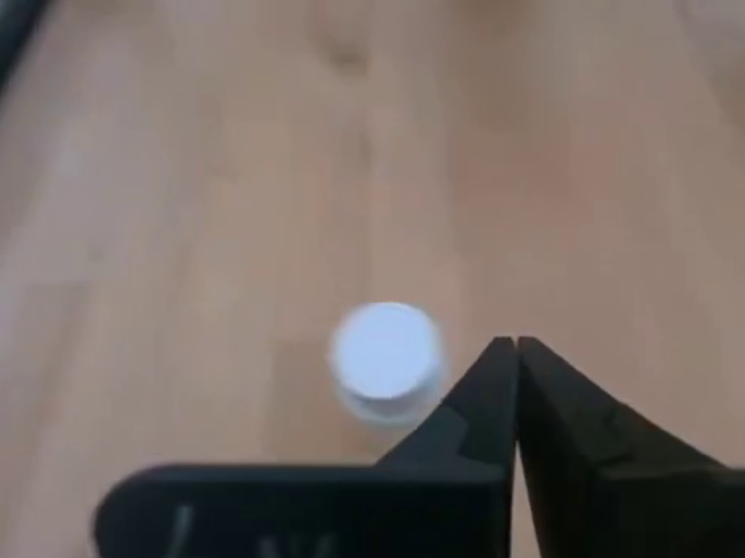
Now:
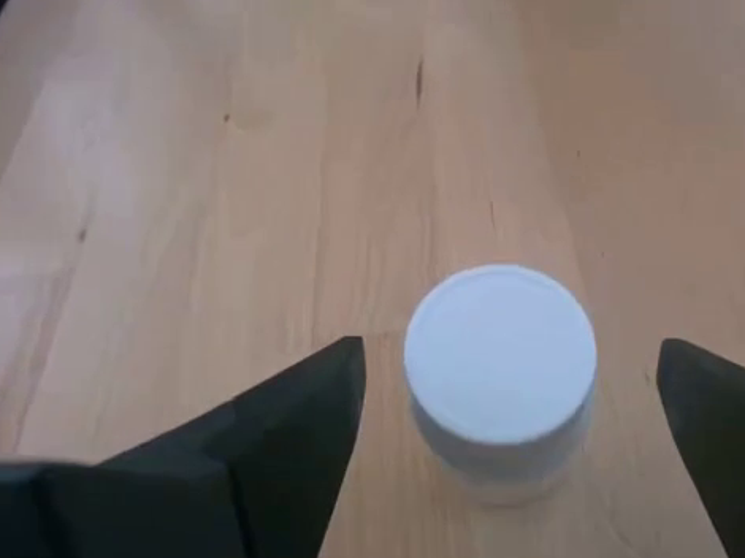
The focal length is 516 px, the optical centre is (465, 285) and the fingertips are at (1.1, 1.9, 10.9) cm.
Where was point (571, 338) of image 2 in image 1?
[417, 348]
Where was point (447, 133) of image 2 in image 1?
[382, 191]
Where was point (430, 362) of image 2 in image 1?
[351, 356]
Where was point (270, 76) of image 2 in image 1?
[246, 137]
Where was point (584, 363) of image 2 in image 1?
[424, 360]
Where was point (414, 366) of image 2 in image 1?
[339, 357]
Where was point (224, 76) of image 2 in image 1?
[208, 135]
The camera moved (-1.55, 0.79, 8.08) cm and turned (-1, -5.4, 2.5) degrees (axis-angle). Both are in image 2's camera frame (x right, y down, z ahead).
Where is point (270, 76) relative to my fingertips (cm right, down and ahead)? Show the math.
Match in image 1: (246, 137)
Lens distortion: small
Without the rotation = (246, 137) rotated by (1, 5.4, -2.5) degrees = (294, 141)
Disparity in y = 141 − 76 = 65 px
Pixels from centre = 141 − 285 = -144 px
Depth = (focal length × move down − pixels from centre × move ahead) / disparity = (516 × 0.79 − (-144) × 8.08) / 65 = (407.64 − (-1163.52)) / 65 = 1571.16 / 65 = 24.2 cm
Right of the camera = (x − centre x) × depth / focal length = (270 − 465) × 24.2 / 516 = -9.1 cm
Down from the camera = (y − centre y) × depth / focal length = (76 − 285) × 24.2 / 516 = -9.8 cm
Offset = (right, down, depth) − fingertips = (-9.1, -9.8, 24.2) − (1.1, 1.9, 10.9) = (-10.2, -11.7, 13.3) cm
If I closed now, would that point be between the fingertips? no
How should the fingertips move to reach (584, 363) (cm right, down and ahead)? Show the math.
Match in image 1: (424, 360)
Lens distortion: small
Without the rotation = (424, 360) rotated by (1, 5.4, -2.5) degrees = (476, 351)
Disparity in x = 476 − 584 = -108 px
Pixels from centre = 476 − 465 = 11 px
Depth = (focal length × move right − pixels from centre × move ahead) / disparity = (516 × (-1.55) − 11 × 8.08) / (-108) = (-799.8 − 88.88) / (-108) = -888.68 / (-108) = 8.2 cm
Right of the camera = (x − centre x) × depth / focal length = (584 − 465) × 8.2 / 516 = 1.9 cm
Down from the camera = (y − centre y) × depth / focal length = (363 − 285) × 8.2 / 516 = 1.2 cm
Offset = (right, down, depth) − fingertips = (1.9, 1.2, 8.2) − (1.1, 1.9, 10.9) = (0.8, -0.7, -2.7) cm
If I closed now, would that point be between the fingertips? maybe
